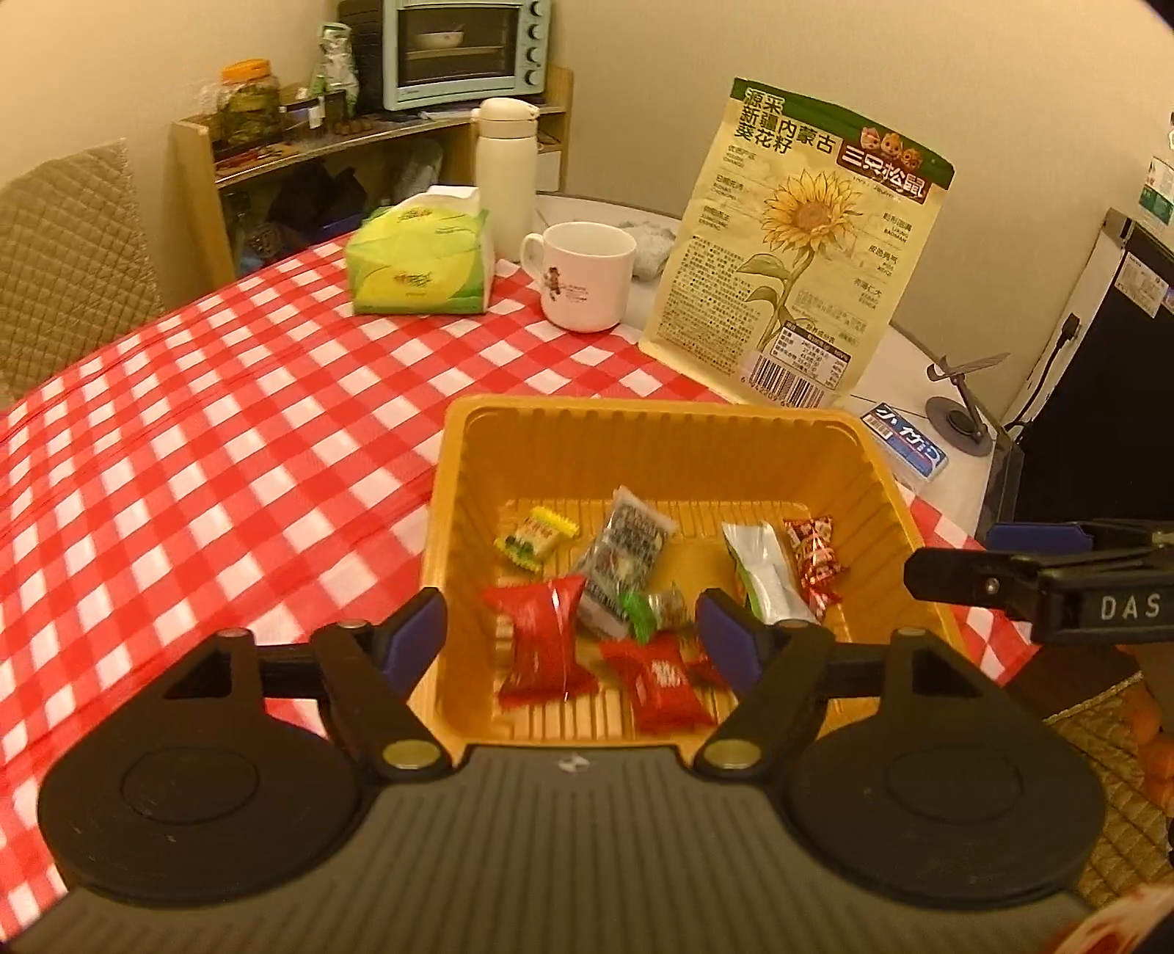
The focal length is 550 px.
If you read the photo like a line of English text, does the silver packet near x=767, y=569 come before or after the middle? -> after
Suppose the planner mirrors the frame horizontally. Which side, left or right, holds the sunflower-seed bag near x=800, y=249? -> left
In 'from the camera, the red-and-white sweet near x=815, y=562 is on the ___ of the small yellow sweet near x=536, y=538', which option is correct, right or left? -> right
